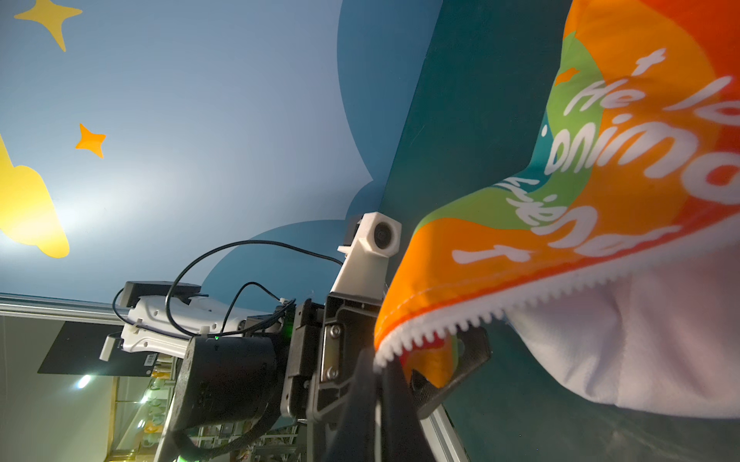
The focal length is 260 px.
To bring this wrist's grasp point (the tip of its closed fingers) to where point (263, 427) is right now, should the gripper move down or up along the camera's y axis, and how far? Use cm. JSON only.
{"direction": "down", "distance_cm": 9.4}

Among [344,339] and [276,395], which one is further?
[276,395]

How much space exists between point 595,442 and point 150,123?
0.793 metres

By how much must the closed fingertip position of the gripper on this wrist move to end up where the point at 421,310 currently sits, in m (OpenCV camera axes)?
(0.017, -0.022, -0.013)

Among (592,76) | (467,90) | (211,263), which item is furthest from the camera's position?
(211,263)

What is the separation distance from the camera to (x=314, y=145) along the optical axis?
2.097 ft

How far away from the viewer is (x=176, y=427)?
0.495 ft

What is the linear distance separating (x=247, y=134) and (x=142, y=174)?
24.0 cm

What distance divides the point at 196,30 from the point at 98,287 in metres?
0.600

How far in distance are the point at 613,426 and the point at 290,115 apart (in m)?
0.658

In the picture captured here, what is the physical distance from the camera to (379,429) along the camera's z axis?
62 mm

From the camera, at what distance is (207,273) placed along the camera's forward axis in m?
0.675

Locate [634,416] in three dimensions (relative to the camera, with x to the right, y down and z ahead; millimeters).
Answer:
(163, 118, 160)

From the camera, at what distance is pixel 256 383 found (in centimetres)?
18.3

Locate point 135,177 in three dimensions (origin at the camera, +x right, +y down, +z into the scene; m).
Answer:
(-0.522, -0.075, 0.571)

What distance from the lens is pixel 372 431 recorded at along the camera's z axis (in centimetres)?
6.1

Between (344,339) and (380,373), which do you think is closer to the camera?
(380,373)

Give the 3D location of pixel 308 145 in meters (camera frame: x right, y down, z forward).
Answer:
(-0.153, -0.157, 0.636)

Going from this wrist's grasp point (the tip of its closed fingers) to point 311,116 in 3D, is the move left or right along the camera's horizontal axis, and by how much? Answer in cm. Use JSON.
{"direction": "left", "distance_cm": 14.1}

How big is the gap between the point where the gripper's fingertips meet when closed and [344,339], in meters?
0.060

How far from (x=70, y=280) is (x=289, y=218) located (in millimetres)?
509

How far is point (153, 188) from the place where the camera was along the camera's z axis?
0.585 meters

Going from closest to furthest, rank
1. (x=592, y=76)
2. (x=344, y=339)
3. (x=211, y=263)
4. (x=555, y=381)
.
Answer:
(x=344, y=339) < (x=592, y=76) < (x=555, y=381) < (x=211, y=263)

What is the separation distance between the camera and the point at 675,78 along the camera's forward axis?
0.141 m

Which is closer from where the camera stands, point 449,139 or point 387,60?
point 449,139

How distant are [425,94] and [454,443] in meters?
0.543

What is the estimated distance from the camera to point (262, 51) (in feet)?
1.833
